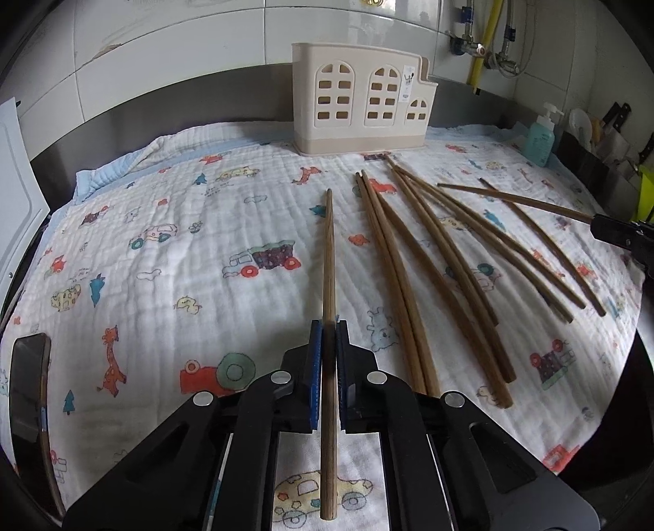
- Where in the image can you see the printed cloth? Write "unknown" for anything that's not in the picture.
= [164, 253]
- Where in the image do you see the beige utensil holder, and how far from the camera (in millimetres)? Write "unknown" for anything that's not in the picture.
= [360, 102], 250 mm
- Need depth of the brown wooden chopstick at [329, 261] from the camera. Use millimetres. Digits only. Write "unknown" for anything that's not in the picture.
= 168
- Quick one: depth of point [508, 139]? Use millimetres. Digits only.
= 469
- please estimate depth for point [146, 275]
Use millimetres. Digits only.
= 155
